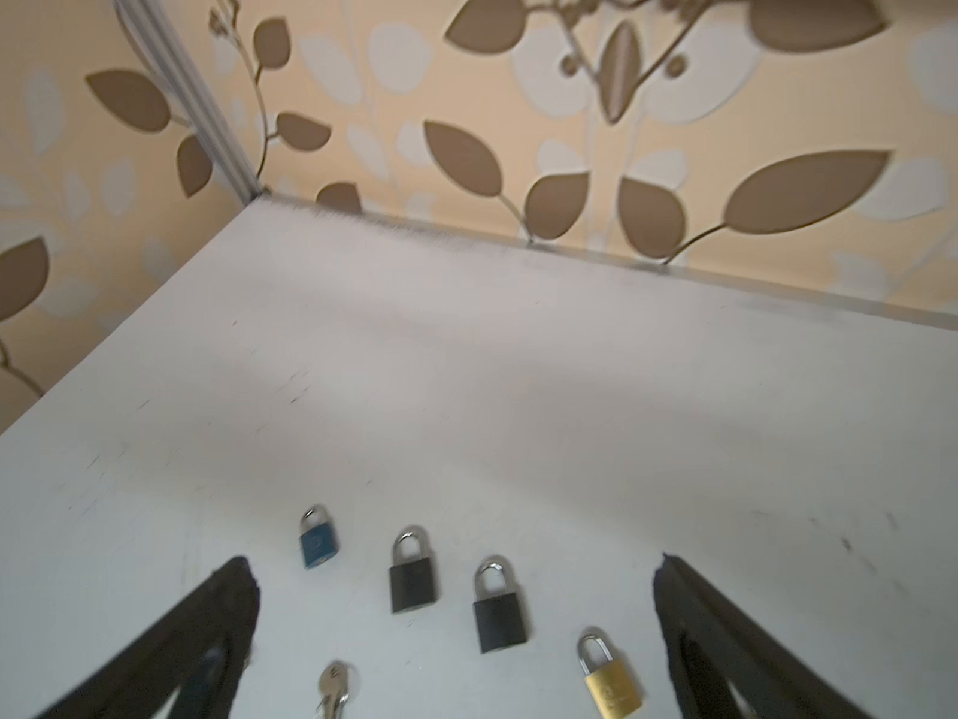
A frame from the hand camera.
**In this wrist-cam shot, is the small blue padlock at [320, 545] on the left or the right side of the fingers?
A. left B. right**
A.

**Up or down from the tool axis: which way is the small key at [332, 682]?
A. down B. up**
A.

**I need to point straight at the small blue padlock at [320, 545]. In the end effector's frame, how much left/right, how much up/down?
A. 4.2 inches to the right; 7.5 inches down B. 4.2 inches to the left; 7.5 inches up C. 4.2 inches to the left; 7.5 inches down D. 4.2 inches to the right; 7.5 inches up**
C.

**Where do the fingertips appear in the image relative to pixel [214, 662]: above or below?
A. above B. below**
A.

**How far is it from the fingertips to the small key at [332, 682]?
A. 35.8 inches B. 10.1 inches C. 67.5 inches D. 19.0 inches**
B.

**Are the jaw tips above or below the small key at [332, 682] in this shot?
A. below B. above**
B.

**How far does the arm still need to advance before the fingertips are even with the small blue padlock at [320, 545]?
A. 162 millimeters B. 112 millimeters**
A.

